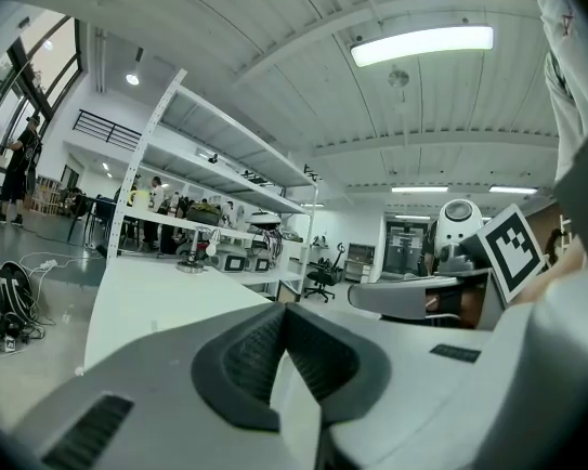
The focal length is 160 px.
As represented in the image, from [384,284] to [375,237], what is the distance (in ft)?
18.021

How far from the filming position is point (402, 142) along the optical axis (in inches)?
82.30

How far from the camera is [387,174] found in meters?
3.501

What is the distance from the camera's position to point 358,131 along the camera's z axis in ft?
7.425

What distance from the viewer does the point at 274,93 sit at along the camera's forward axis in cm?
171.0

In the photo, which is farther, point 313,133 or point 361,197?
point 361,197

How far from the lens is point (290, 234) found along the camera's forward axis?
2.027 metres

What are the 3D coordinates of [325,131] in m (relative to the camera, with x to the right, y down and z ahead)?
(0.554, -1.733, 2.424)

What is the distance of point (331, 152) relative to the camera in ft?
9.061

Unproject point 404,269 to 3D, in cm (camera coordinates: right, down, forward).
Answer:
(404.0, 130.5, 542.0)

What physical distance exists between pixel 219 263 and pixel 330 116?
244.7cm

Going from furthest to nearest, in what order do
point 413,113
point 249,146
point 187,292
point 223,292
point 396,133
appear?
point 396,133 > point 413,113 > point 249,146 > point 223,292 > point 187,292

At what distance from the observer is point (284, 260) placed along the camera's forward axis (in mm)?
2374

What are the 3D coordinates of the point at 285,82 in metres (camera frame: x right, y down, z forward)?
(-0.077, -1.863, 1.518)

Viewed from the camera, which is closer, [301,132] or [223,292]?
[223,292]

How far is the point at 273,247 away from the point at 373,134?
7.935 feet

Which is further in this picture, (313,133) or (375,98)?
(313,133)

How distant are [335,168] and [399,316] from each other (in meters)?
4.056

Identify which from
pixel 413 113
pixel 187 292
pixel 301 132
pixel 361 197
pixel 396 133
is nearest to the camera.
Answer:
pixel 187 292

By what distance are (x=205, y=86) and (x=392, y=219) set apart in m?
6.435

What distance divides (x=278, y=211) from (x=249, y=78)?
1750mm

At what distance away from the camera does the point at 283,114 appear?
2112 millimetres

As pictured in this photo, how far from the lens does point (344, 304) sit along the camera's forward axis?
2.996 meters
